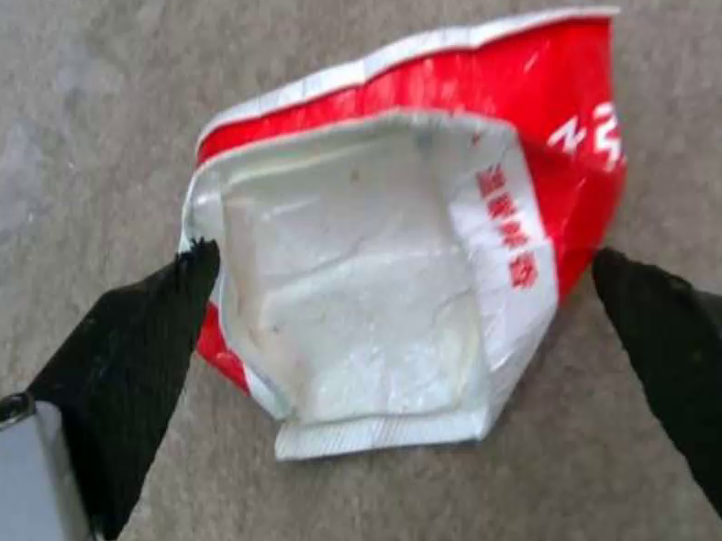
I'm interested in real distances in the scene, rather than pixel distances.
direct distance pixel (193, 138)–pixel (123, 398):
15.3 centimeters
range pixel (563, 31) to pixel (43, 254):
24.5 centimeters
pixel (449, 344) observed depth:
13.9 centimeters
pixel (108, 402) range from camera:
7.6 centimeters
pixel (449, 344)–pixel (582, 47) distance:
8.2 centimeters
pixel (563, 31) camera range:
14.1 centimeters
